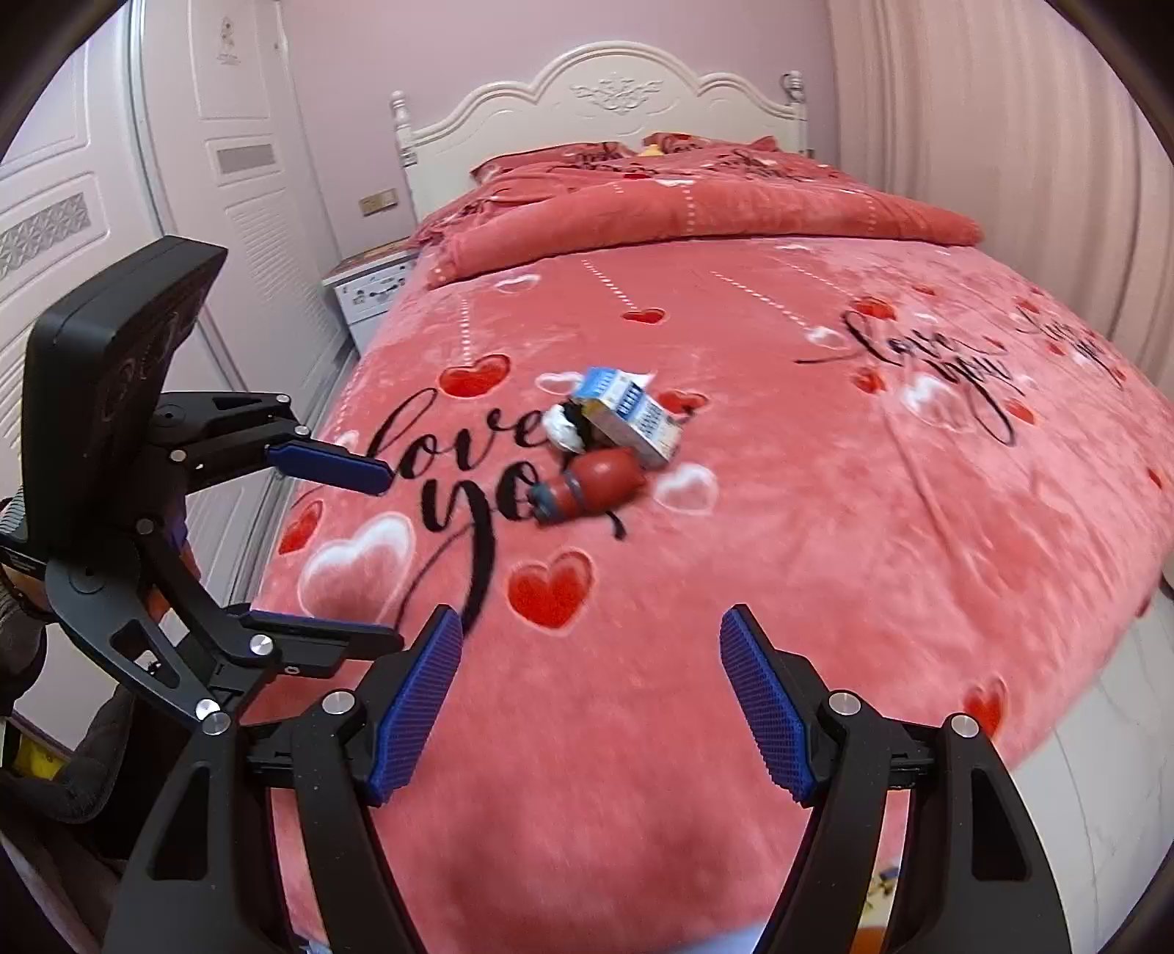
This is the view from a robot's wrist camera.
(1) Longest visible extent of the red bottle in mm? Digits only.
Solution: 79
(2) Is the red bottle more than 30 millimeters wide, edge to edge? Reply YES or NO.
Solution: YES
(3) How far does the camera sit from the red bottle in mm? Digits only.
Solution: 311
